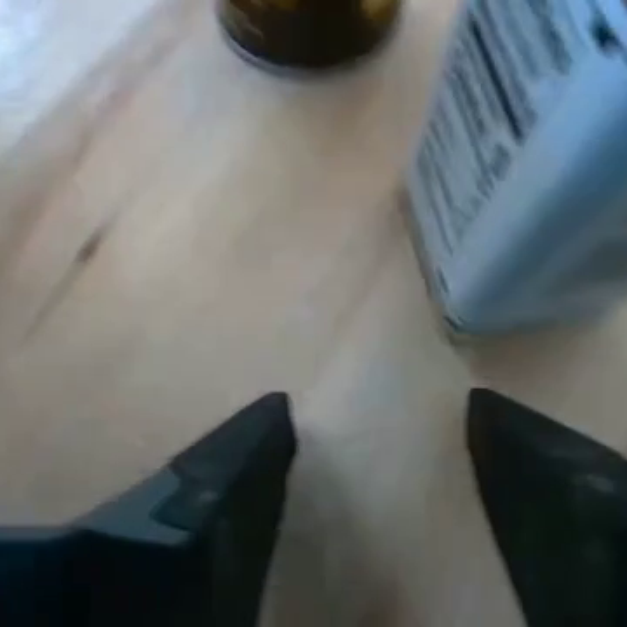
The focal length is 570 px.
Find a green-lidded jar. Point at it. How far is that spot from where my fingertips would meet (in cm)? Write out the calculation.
Where the fingertips would meet: pixel (370, 416), depth ≈ 11.0 cm
Green-lidded jar: pixel (296, 33), depth ≈ 13.1 cm
Forward = object depth − fingertip depth = 13.1 − 11.0 = 2.1 cm
Right of the fingertips ≈ -1.5 cm
Down from the fingertips ≈ -8.5 cm
Straight-line distance = √(forward² + right² + down²) = √(2.1² + (-1.5)² + (-8.5)²) = 8.9 cm
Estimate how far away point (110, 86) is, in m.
0.13
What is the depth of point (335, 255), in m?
0.12
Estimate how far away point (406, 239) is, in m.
0.12
